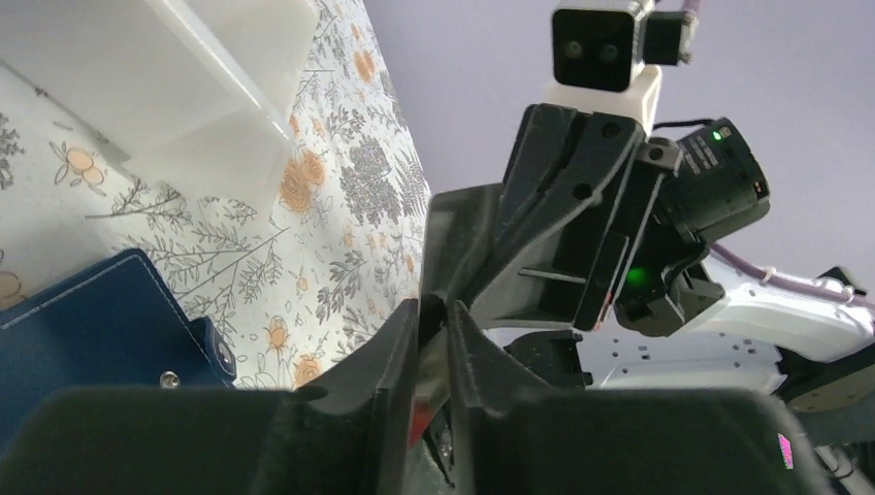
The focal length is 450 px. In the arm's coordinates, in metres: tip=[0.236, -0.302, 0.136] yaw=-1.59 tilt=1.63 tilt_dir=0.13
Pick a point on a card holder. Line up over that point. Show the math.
Card holder: pixel (101, 330)
Where the gripper would land: (429, 308)
Error right in the picture ≈ -0.035 m
Error up in the picture ≈ -0.001 m
Picture right, in the arm's axes = (cos(yaw), sin(yaw)) = (cos(-1.59), sin(-1.59)) = (-0.019, -1.000)
Picture up, in the arm's axes = (-sin(yaw), cos(yaw)) = (1.000, -0.019)
Move = error right * picture right + error up * picture up = -0.035 * (-0.019, -1.000) + (-0.001) * (1.000, -0.019) = (0.000, 0.035) m
Target = tip + move = (0.236, -0.302) + (0.000, 0.035) = (0.236, -0.267) m
Distance to move = sqrt(0.000^2 + 0.035^2) = 0.035 m
Lined up to begin with (within 0.02 m)? 0.035 >= 0.02, so no
